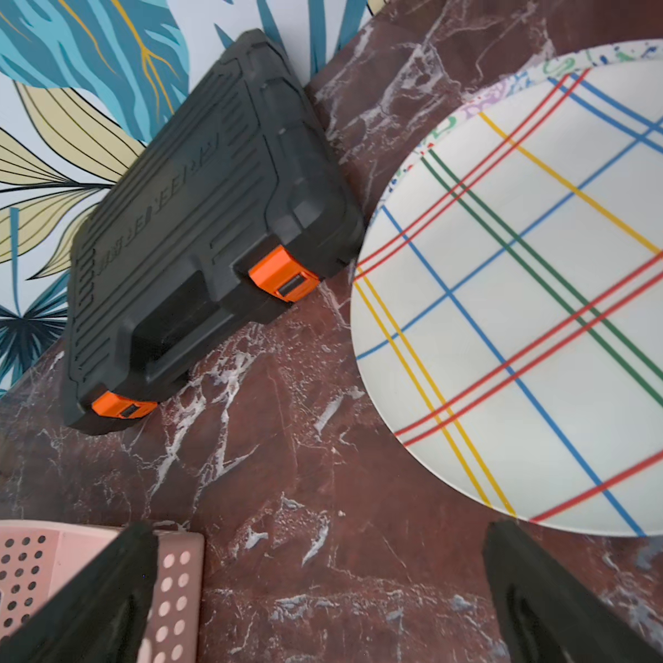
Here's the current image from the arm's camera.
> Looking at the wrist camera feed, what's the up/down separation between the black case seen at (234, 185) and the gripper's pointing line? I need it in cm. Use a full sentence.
The end-effector-frame vertical offset from the gripper line to the black case seen at (234, 185) comes out to 4.6 centimetres up.
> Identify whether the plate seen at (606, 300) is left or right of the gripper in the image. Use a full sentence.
Relative to the end effector, the plate seen at (606, 300) falls on the right.
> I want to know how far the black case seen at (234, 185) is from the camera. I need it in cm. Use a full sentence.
The camera sees the black case seen at (234, 185) at a depth of 31.7 centimetres.
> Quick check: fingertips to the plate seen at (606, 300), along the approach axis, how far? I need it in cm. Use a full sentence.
Looking down the gripper's axis, the fingertips are behind the plate seen at (606, 300) by 12.7 centimetres.
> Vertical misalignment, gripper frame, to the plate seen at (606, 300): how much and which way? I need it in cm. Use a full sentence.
In the gripper frame, the vertical correction needed to align with the plate seen at (606, 300) is 0.9 centimetres up.
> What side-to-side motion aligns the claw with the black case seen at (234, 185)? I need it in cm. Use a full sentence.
The left/right gap between the gripper fingers and the black case seen at (234, 185) measures 7.5 centimetres left.
